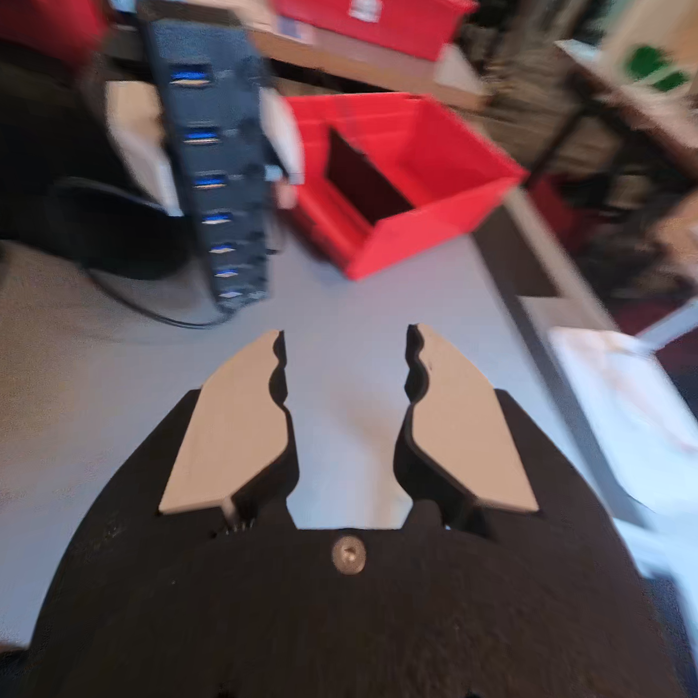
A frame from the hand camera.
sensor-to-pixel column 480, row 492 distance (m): 0.063
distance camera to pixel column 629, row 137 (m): 1.371
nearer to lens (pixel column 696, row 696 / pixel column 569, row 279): pixel column 696, row 696
